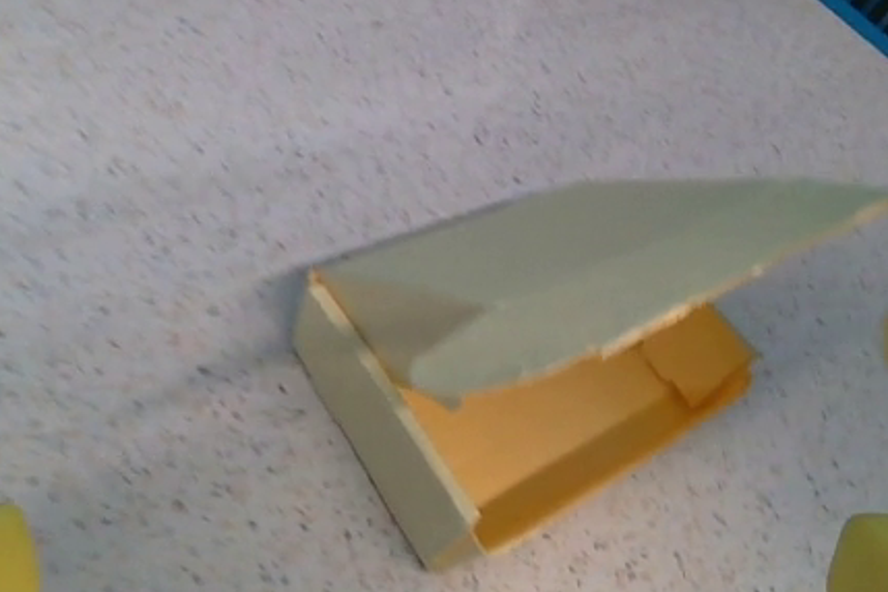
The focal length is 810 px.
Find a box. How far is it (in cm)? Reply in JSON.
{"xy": [506, 354], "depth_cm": 19.0}
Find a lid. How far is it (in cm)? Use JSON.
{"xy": [477, 303], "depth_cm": 22.1}
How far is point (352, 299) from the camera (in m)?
0.276
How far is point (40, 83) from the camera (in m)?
0.364
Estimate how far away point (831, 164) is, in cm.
50.1
